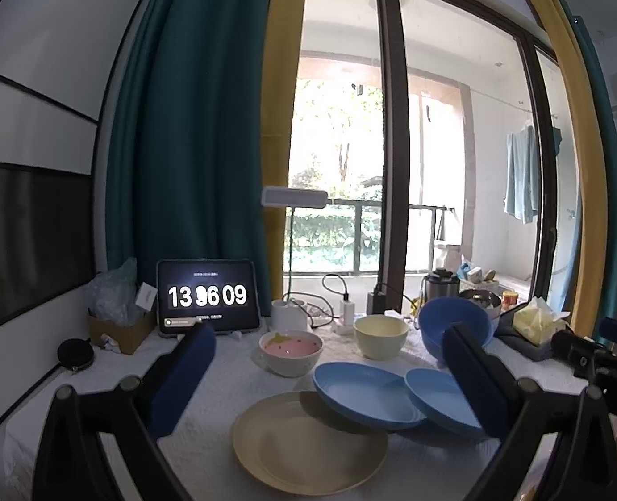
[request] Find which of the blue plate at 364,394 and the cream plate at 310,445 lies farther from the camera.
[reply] The blue plate.
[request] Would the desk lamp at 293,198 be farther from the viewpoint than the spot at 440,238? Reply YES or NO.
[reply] NO.
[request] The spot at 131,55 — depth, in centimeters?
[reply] 47.0 cm.
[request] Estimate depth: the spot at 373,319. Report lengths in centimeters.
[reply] 59.9 cm.
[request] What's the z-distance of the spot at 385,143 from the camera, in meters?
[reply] 0.809 m.
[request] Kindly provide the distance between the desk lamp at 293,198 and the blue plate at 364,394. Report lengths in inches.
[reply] 16.9 in.
